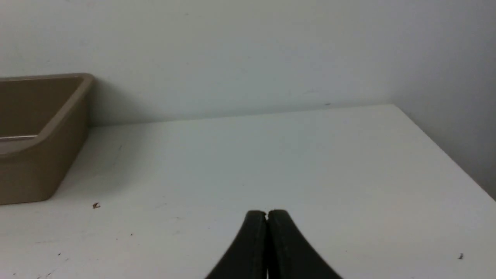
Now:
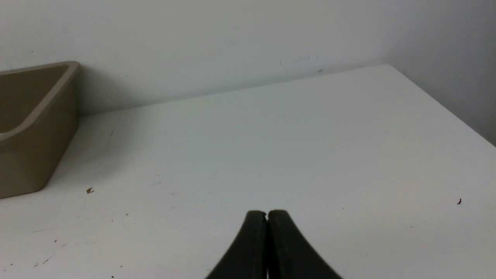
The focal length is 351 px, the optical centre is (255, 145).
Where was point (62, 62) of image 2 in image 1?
[77, 74]
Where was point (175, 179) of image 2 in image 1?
[181, 202]
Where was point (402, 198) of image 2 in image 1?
[402, 243]
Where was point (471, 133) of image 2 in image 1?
[471, 182]
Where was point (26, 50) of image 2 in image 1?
[45, 59]
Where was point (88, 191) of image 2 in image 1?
[94, 206]
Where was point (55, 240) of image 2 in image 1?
[59, 253]
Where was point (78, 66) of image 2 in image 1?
[93, 79]
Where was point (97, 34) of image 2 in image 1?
[116, 51]
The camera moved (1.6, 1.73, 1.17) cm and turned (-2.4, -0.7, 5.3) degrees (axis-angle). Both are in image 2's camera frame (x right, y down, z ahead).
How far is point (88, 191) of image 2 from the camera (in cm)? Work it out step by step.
Same point in image 1: (94, 206)
Lens distortion: small
With the camera's turn undone = (94, 206) rotated by (2.4, 0.7, -5.3) degrees = (106, 205)
Disparity in x = 106 − 88 = 18 px
Pixels from centre = 106 − 255 = -149 px
Depth = (focal length × move right − pixels from centre × move ahead) ÷ disparity = (351 × 1.6 − (-149) × 1.17) ÷ 18 = (561.6 − (-174.33)) ÷ 18 = 735.93 ÷ 18 = 40.9 cm
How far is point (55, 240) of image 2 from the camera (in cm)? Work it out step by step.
Same point in image 1: (59, 253)
Lens distortion: small
With the camera's turn undone = (59, 253) rotated by (2.4, 0.7, -5.3) degrees = (77, 253)
Disparity in x = 77 − 55 = 22 px
Pixels from centre = 77 − 255 = -178 px
Depth = (focal length × move right − pixels from centre × move ahead) ÷ disparity = (351 × 1.6 − (-178) × 1.17) ÷ 22 = (561.6 − (-208.26)) ÷ 22 = 769.86 ÷ 22 = 35.0 cm
